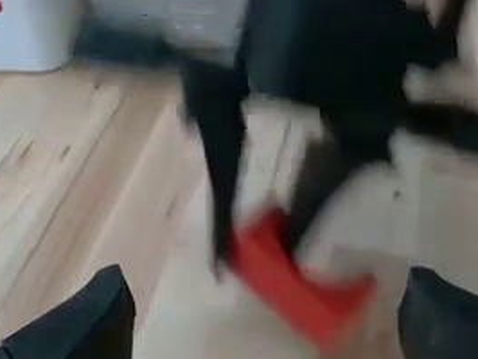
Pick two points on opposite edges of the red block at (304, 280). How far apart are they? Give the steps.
Actual span ≈ 6.1 cm
Opposite edges: (239, 232), (354, 318)
Span in the image = √((354 - 239)² + (318 - 232)²) = 144 px
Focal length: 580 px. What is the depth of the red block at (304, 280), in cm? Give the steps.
Distance from the camera = focal length × actual span / span in the image = 580 × 6.1 / 144 = 24.6 cm
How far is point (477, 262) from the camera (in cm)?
31.5
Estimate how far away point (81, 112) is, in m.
0.42
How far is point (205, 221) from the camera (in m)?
0.34
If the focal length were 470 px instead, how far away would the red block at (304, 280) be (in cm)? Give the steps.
Distance from the camera = focal length × actual span / span in the image = 470 × 6.1 / 144 = 19.9 cm
